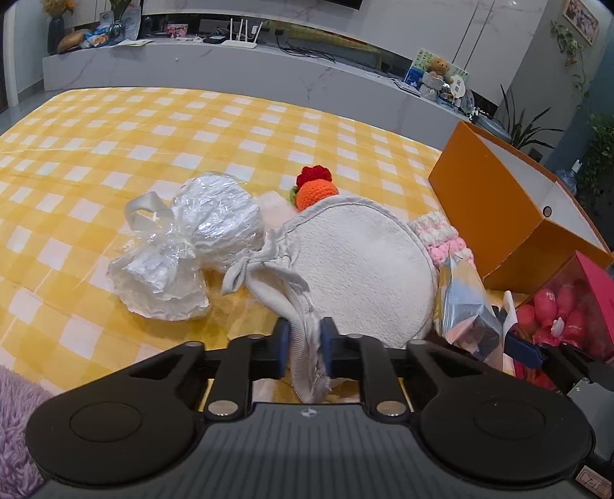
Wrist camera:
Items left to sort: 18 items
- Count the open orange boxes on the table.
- There is one open orange box on the table.
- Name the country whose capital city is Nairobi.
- Nairobi is the capital of Kenya.
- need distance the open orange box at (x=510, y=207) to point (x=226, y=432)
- about 31.4 centimetres
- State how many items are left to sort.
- There are 18 items left to sort.
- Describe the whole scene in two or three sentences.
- A black gripper reaches over a table with a yellow and white checked cloth. On the table are a pale rounded cloth item, a crinkly clear plastic bundle, a small orange crocheted piece and some boxes on the right. Behind the table is a grey ledge holding various small items, with some plants nearby.
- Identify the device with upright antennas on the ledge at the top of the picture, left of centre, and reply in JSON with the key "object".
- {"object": "white router"}
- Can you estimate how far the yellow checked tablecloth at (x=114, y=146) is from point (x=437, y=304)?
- about 39.1 centimetres
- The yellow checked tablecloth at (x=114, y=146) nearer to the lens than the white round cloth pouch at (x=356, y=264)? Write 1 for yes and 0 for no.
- 0
